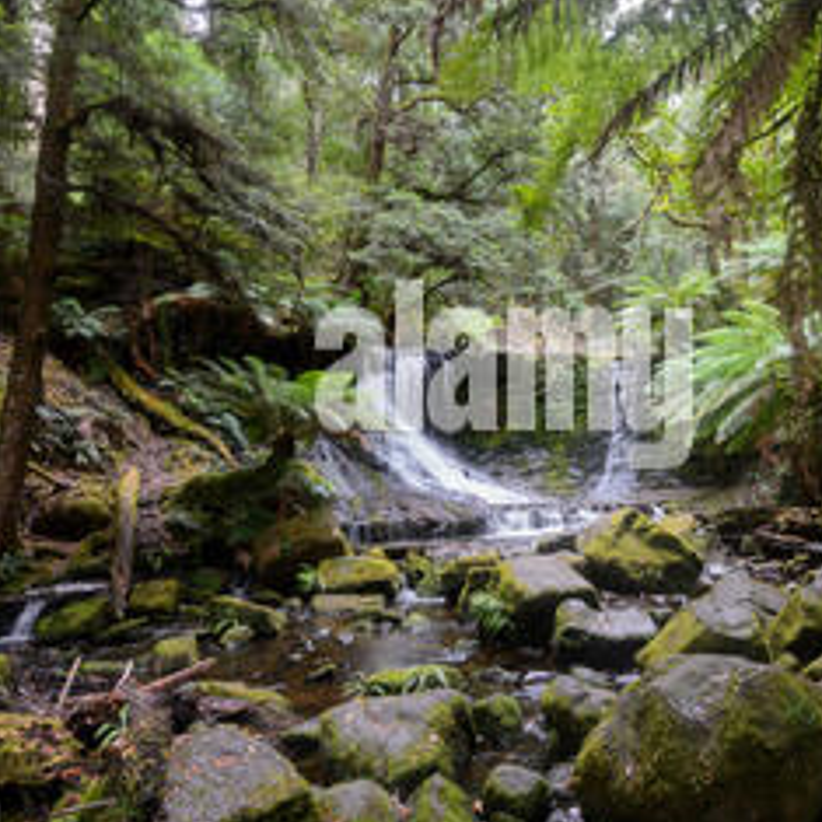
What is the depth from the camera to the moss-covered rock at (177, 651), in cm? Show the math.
Opposite edges: (147, 661), (200, 644)
Actual span parallel to the image plane ~ 37.5 cm
Apparent span = sqrt((200 - 147)**2 + (661 - 644)**2) = 56 px
Focal length ~ 660 px
Depth = focal length * actual span / apparent span = 660 * 37.5 / 56 = 442.0 cm
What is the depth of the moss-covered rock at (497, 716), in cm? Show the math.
Opposite edges: (471, 717), (525, 717)
Actual span parallel to the image plane ~ 28.2 cm
Apparent span = 525 - 471 = 54 px
Depth = focal length * actual span / apparent span = 660 * 28.2 / 54 = 344.7 cm
